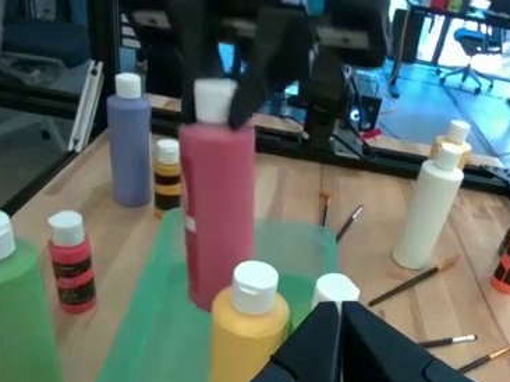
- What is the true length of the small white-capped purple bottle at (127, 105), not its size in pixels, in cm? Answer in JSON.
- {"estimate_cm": 16.6}
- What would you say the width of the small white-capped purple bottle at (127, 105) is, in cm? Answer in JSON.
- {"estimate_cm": 4.5}
